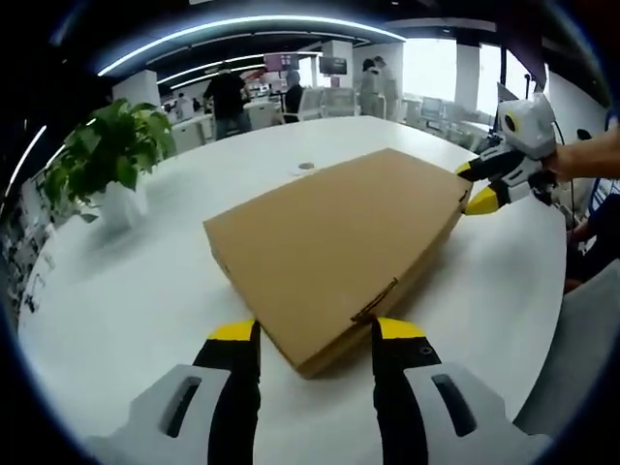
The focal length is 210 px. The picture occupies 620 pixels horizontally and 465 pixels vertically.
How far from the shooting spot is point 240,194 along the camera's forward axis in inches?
15.64

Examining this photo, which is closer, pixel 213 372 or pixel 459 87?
pixel 213 372

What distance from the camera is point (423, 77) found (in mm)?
3485

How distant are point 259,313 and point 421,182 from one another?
212 millimetres

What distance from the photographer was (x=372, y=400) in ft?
0.414

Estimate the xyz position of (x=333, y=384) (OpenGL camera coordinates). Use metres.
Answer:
(0.014, -0.134, -0.142)

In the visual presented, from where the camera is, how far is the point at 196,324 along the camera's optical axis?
0.185 metres

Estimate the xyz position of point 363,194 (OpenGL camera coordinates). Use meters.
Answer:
(0.044, 0.035, -0.190)

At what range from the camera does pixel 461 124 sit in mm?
1722

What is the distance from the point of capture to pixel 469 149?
1742 millimetres

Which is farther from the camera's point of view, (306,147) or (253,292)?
(306,147)

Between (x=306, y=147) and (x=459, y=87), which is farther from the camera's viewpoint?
(x=459, y=87)

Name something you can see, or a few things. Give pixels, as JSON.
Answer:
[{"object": "round white table", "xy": [127, 291]}]

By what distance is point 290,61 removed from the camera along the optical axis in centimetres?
243.3

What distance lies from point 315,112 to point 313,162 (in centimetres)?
245.0

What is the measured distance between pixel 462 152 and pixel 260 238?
0.825 meters

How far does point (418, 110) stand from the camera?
371.2cm

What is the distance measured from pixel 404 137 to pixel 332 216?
0.732m
